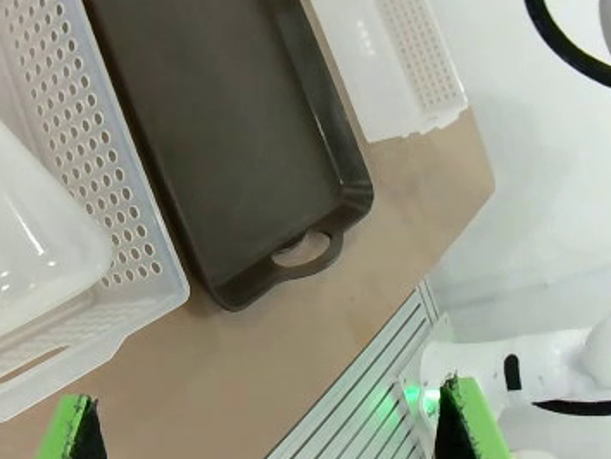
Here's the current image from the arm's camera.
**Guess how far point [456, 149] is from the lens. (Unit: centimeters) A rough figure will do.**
98 centimeters or so.

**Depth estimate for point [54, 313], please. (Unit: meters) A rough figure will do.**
0.36 meters or so.

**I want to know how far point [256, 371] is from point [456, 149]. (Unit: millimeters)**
About 608 millimeters, straight-line.

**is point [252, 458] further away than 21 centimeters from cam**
Yes

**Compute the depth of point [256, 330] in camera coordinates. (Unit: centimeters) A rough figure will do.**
About 52 centimeters.

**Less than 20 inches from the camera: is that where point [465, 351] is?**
No

